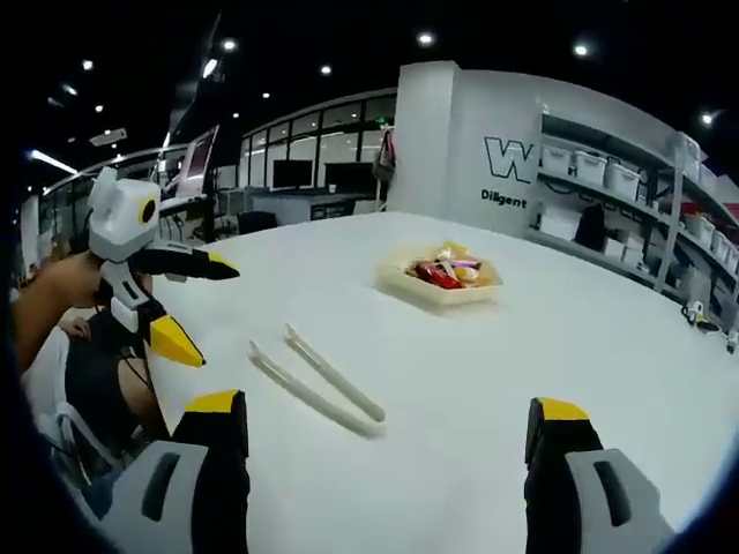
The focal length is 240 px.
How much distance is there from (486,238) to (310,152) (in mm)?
4261

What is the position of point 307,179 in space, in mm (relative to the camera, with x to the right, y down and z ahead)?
(-953, -1375, 2742)

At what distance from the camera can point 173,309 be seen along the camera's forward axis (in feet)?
0.824

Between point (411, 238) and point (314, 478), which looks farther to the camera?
point (411, 238)

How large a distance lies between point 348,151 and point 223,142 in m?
2.220

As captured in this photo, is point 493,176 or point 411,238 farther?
point 493,176

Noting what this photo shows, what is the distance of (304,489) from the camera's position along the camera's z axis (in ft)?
0.343

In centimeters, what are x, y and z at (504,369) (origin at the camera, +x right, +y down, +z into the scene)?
(12.4, 8.4, 22.0)

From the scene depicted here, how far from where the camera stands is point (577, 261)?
0.782 meters

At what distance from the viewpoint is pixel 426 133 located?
227.2cm

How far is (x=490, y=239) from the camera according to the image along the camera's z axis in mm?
852

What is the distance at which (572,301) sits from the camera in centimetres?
39.4

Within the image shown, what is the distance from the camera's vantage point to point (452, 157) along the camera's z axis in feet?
7.774

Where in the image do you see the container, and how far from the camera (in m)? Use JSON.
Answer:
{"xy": [440, 284], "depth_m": 0.336}

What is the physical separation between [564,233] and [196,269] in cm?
240.2

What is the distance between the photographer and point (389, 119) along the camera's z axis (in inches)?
120.25

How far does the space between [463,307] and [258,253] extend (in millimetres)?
435

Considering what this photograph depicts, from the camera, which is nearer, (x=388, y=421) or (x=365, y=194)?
(x=388, y=421)
